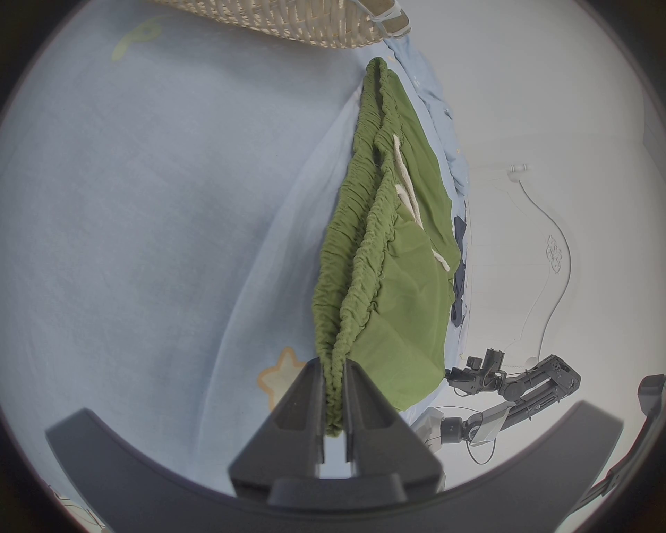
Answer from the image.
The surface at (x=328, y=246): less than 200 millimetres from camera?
yes
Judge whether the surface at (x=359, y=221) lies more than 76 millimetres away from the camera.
yes
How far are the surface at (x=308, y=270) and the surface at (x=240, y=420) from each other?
88 millimetres
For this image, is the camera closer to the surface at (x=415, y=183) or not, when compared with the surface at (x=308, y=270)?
no
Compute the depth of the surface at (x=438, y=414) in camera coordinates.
407 millimetres
